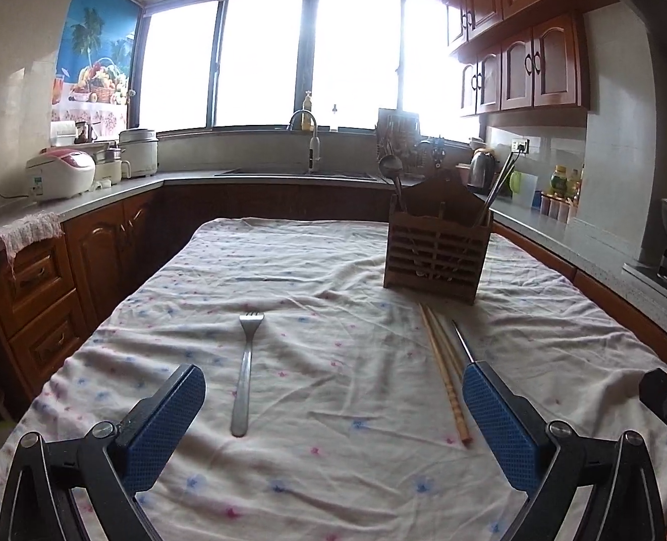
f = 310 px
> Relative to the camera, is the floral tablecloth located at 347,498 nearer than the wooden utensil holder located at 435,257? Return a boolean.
True
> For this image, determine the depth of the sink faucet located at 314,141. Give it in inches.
~67.2 inches.
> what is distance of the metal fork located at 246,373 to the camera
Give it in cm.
~26.8 centimetres.
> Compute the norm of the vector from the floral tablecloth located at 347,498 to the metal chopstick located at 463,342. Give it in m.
~0.229 metres.
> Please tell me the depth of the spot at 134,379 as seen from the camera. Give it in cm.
~23.2 centimetres.
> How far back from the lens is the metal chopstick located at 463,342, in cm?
~32.9 centimetres.
